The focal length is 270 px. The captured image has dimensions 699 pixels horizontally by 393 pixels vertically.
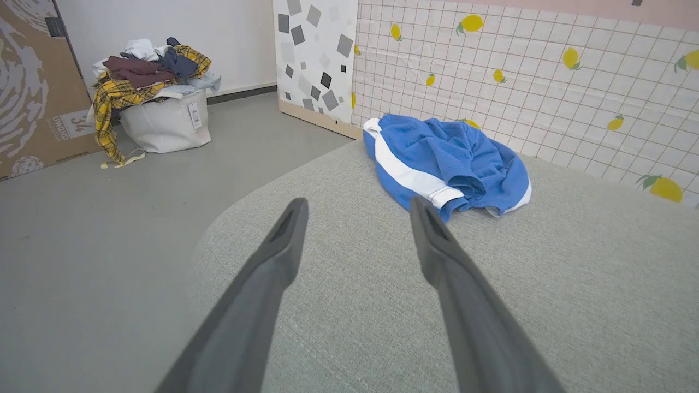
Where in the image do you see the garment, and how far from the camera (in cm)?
(448, 161), 31.8 cm

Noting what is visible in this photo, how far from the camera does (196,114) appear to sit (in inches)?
44.86

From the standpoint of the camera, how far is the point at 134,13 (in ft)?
4.06

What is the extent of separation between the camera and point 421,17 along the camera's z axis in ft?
3.05

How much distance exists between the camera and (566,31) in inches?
28.35

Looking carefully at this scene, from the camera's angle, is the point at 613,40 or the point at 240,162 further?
the point at 240,162

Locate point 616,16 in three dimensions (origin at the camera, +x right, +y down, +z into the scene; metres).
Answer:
(0.699, -0.439, 0.646)

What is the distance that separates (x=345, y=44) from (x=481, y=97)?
613 mm

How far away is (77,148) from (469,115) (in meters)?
1.61

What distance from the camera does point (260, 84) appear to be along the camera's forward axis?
6.223 feet

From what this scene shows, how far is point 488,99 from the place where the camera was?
91.1 centimetres

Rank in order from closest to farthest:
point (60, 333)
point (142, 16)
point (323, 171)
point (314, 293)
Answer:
1. point (314, 293)
2. point (323, 171)
3. point (60, 333)
4. point (142, 16)

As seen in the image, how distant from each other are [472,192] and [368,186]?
0.423 feet

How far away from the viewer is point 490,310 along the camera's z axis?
6.0cm

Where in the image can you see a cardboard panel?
[33,81]

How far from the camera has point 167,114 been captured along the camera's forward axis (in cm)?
105.9

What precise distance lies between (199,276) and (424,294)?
0.24m

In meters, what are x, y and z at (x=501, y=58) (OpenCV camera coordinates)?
(0.492, -0.409, 0.839)

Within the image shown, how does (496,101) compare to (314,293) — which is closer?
(314,293)
